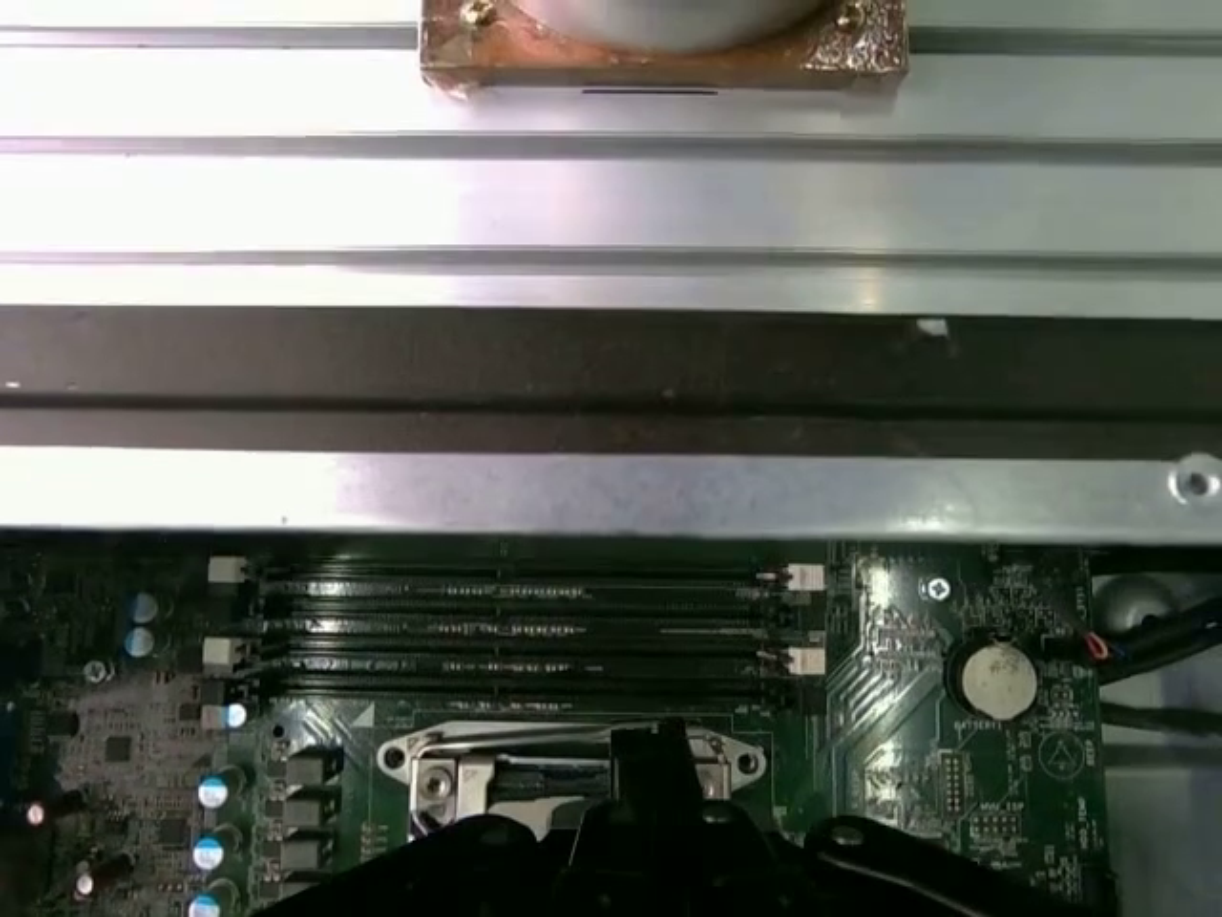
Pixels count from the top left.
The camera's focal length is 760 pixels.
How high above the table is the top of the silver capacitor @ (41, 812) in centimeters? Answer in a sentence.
It reaches 4.7 cm.

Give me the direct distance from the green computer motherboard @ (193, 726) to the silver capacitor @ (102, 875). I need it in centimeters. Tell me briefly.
Estimated: 4.1 cm.

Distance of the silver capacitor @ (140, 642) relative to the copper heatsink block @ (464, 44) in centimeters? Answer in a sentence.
It comes to 20.3 cm.

